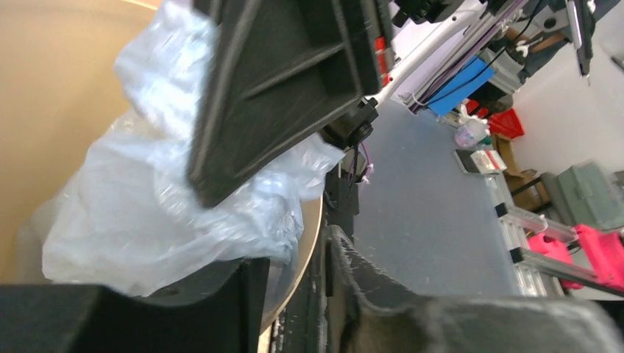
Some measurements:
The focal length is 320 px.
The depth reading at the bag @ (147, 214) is 10 cm.
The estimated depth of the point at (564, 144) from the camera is 236 cm.
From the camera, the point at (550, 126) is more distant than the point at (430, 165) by 181 cm.
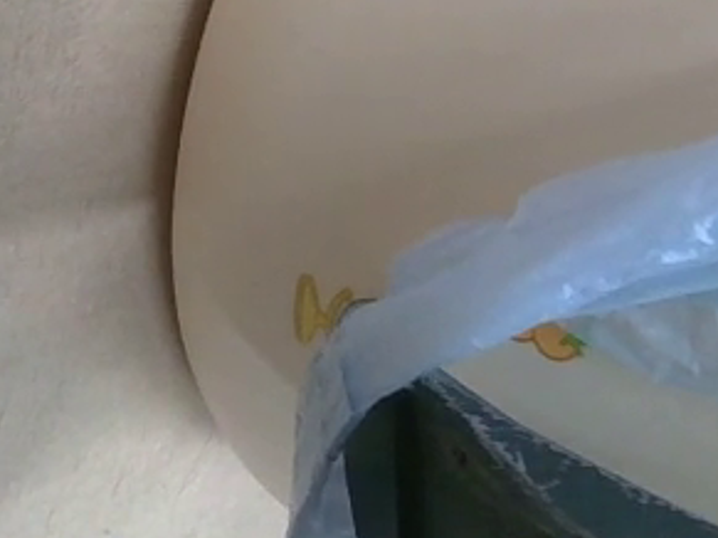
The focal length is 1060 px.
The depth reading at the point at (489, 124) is 14 cm.
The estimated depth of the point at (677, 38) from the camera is 13 cm.
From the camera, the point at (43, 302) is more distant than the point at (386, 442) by 4 cm.
